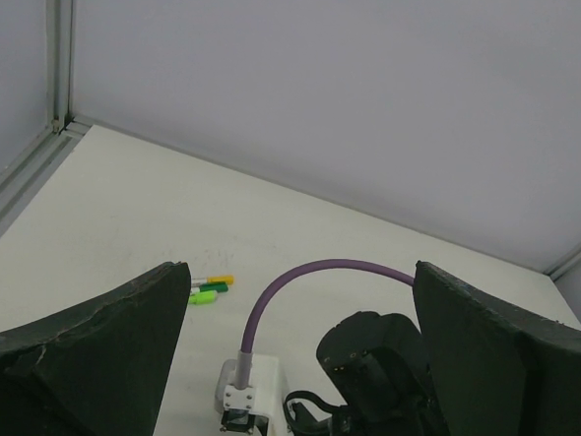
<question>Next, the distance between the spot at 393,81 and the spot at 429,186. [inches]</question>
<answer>10</answer>
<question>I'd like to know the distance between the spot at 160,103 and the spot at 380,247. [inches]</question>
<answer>20</answer>
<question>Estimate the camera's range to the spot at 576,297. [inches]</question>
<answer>36</answer>
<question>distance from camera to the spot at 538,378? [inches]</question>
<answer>3</answer>
